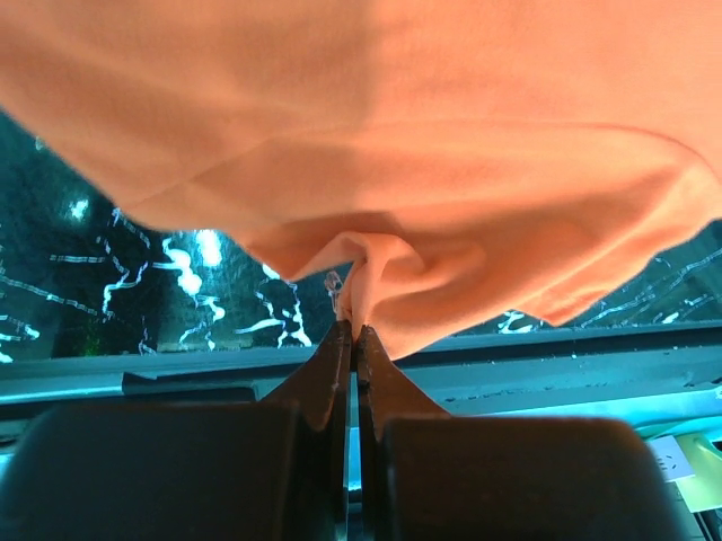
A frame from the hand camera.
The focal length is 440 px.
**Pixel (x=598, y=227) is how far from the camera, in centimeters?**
15.3

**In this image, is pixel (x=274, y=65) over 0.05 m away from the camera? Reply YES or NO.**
YES

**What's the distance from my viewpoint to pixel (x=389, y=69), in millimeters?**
96

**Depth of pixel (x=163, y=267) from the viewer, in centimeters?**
15.8

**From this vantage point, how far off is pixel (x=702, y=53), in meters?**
0.109

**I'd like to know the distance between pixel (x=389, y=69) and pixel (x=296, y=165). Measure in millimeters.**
34

